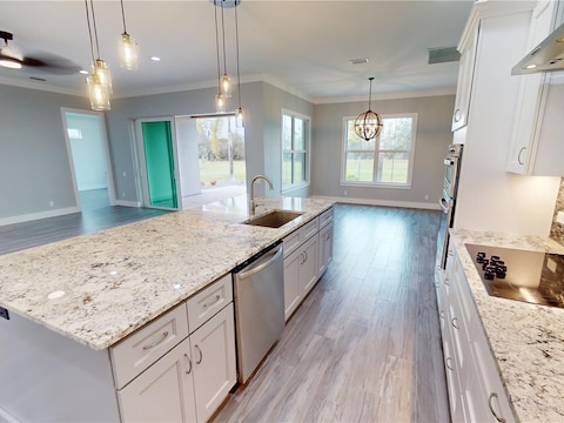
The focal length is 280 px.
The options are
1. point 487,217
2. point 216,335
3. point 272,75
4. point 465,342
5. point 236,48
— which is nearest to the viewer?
point 465,342

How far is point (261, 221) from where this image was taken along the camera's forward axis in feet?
8.63

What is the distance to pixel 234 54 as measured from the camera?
3.91 meters

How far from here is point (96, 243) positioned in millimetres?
1827

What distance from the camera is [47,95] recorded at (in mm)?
5945

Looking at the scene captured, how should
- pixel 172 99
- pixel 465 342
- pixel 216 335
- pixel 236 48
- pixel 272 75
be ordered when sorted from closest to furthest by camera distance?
pixel 465 342
pixel 216 335
pixel 236 48
pixel 272 75
pixel 172 99

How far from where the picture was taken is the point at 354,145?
7316 mm

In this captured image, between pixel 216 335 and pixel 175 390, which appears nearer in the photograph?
pixel 175 390

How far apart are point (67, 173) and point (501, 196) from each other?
7714 mm

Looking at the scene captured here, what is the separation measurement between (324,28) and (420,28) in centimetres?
104

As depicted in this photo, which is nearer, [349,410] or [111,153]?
[349,410]

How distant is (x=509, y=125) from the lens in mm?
1840

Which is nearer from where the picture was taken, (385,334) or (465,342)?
(465,342)

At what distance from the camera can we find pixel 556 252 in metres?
1.62

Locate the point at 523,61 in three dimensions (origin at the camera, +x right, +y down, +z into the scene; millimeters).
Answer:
(1118, -692, 1264)

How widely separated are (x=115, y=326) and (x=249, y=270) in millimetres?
761

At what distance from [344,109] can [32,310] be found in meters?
7.21

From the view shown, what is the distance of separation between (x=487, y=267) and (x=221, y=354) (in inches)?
59.6

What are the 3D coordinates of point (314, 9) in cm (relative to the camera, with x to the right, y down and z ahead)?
(31, -190, 266)

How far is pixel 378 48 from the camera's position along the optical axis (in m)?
3.65

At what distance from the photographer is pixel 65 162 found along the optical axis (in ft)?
20.7

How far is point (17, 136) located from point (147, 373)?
6704mm

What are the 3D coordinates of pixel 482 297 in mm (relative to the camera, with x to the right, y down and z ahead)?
(832, 358, 1139)
